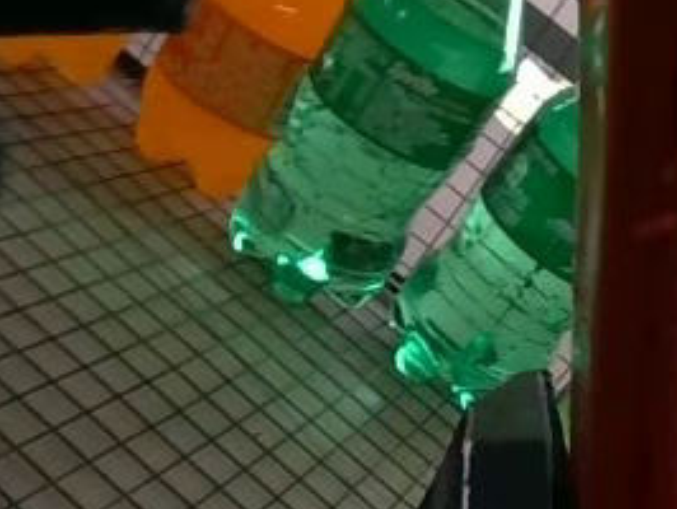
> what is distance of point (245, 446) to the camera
About 28.9 cm.
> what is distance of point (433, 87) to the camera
About 31.7 cm.
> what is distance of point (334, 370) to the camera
About 34.2 cm.
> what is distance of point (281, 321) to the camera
About 34.8 cm.
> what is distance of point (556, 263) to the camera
About 32.7 cm.
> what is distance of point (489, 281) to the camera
About 34.6 cm.
